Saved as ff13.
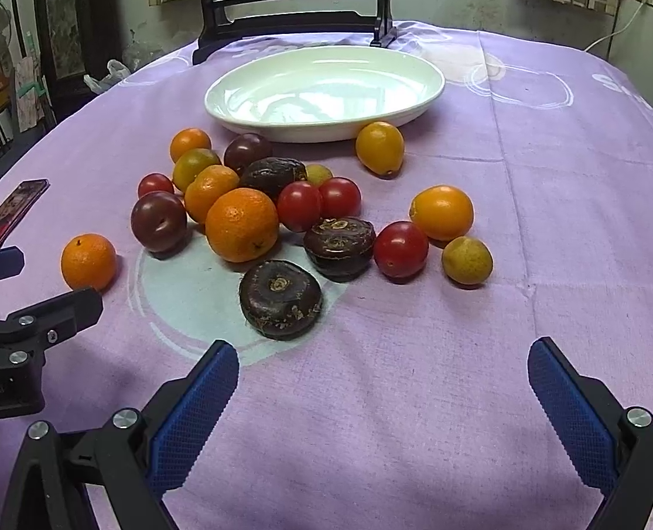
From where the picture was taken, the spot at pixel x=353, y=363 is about 0.170 m away.
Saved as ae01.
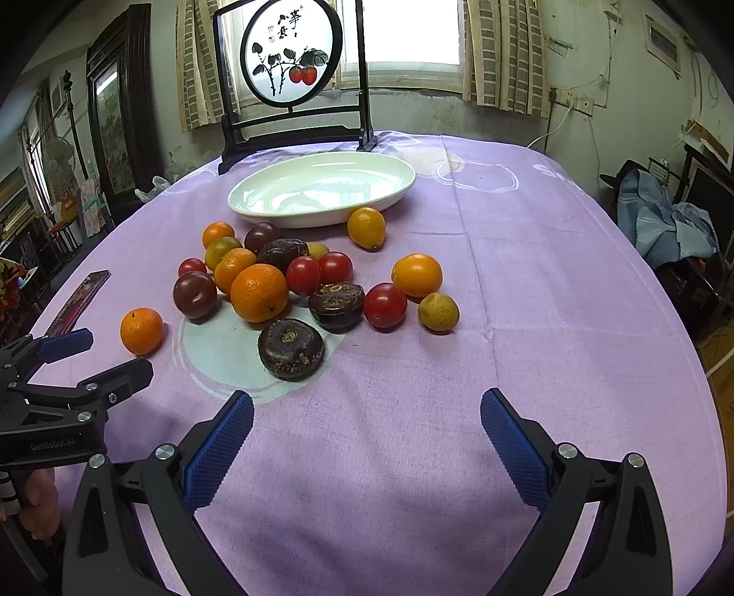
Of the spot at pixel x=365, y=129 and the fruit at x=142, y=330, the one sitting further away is the spot at pixel x=365, y=129.
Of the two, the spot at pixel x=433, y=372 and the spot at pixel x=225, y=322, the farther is the spot at pixel x=225, y=322.
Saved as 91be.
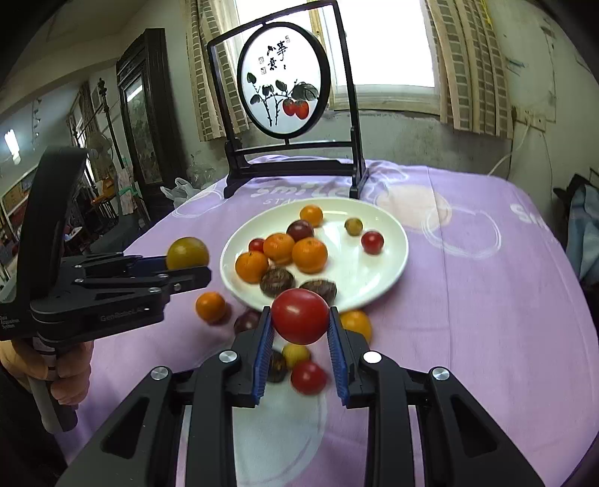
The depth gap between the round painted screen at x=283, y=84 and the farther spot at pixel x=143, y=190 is 1.163 m.
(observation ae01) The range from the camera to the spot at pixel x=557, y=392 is 0.151 m.
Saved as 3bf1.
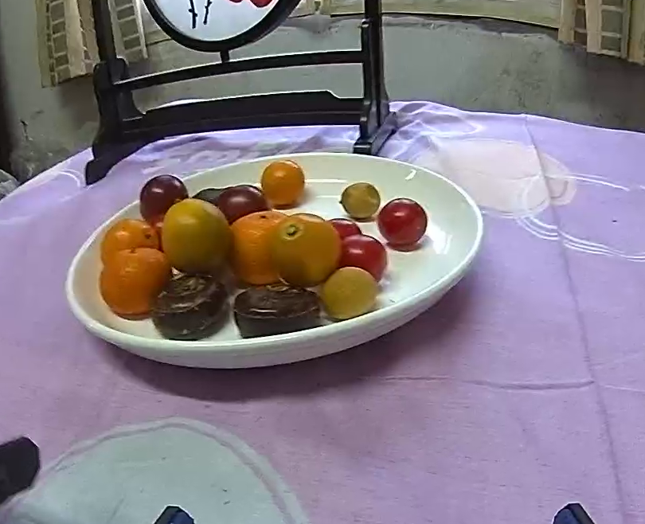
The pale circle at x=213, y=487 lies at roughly 0.176 m from the camera.
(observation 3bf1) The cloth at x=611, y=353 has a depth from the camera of 0.215 m.
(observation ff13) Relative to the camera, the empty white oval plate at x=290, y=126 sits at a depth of 0.264 m.
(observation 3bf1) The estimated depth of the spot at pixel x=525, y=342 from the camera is 0.231 m.
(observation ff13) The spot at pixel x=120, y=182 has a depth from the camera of 0.309 m.
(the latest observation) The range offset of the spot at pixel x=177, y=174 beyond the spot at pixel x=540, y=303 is 0.232 m.
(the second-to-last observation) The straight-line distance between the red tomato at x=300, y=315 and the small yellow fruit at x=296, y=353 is 0.110 m.
